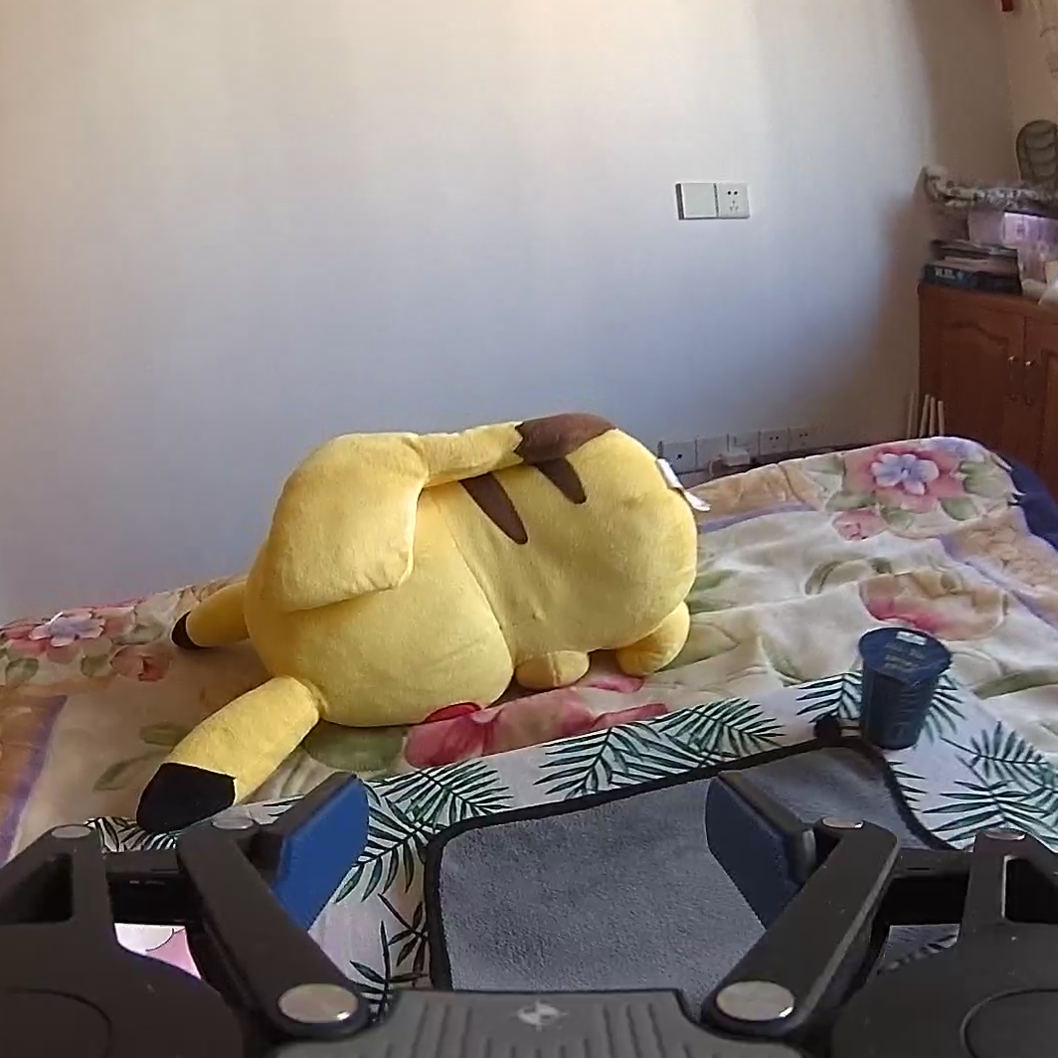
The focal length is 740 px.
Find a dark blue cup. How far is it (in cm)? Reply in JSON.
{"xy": [901, 687], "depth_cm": 43.6}
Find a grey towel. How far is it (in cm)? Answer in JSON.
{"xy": [586, 881], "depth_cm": 38.7}
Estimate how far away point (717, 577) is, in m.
0.741
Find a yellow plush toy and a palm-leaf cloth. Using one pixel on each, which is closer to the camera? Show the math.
Yellow plush toy: at (476, 573), depth ~ 56.5 cm
Palm-leaf cloth: at (635, 752), depth ~ 49.4 cm
Comparison: 49.4 < 56.5
Closer: palm-leaf cloth
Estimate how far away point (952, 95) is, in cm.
130.6
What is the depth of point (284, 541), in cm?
49.7
